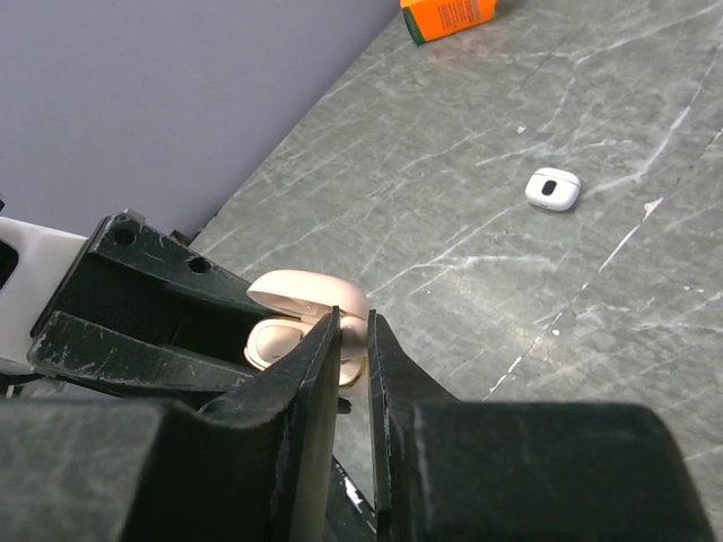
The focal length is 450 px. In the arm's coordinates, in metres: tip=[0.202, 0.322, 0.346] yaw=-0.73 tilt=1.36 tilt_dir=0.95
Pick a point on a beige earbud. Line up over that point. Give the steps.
Beige earbud: at (302, 294)
Where the gripper would land: (518, 429)
Gap right in the image ≈ -0.022 m
Gap up in the image ≈ 0.014 m
Image right, in the arm's axes = (cos(yaw), sin(yaw)) = (cos(-0.73), sin(-0.73)) = (0.745, -0.667)
Image up, in the arm's axes = (-sin(yaw), cos(yaw)) = (0.667, 0.745)
Move = gap right · image right + gap up · image up = -0.022 · (0.745, -0.667) + 0.014 · (0.667, 0.745) = (-0.007, 0.025) m
Target = tip + move = (0.202, 0.322) + (-0.007, 0.025) = (0.195, 0.347) m
Distance to move = √((-0.007)² + 0.025²) = 0.026 m
Lined up before the move (within 0.02 m)? 0.026 ≥ 0.02, so no
